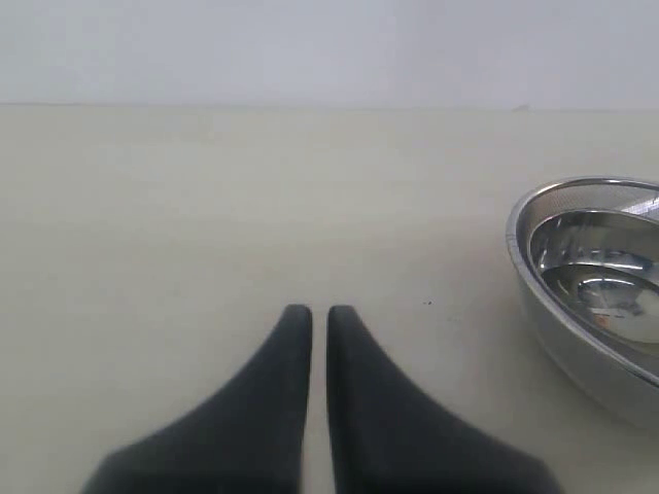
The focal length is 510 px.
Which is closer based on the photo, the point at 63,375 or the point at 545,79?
the point at 63,375

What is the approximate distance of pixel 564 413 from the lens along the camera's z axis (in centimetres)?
30.6

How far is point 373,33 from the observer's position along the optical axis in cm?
63.3

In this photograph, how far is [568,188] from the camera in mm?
354

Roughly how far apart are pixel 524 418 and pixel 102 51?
2.008 feet

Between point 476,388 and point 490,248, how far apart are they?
0.153 meters

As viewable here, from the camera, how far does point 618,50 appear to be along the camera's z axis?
0.659 metres

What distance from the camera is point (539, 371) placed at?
331 millimetres

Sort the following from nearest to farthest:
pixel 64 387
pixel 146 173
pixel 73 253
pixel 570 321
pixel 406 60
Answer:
1. pixel 570 321
2. pixel 64 387
3. pixel 73 253
4. pixel 146 173
5. pixel 406 60

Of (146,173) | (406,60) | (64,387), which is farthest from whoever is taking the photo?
(406,60)

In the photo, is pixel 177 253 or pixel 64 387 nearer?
pixel 64 387

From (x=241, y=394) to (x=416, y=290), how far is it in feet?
1.072

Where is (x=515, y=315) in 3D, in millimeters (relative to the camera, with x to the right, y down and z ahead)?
(137, 67, 372)

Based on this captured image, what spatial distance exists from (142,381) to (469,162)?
0.414 metres

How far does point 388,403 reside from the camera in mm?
74

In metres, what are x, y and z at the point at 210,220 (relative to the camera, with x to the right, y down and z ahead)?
(-0.106, -0.003, 0.459)

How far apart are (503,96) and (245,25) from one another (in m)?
0.353

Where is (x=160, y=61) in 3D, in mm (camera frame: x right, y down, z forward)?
(-211, -206, 644)

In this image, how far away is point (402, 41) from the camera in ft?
2.102

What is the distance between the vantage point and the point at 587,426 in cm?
29.9

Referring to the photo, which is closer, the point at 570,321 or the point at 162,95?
the point at 570,321

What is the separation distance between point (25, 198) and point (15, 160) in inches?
3.38

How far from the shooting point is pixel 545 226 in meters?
0.340
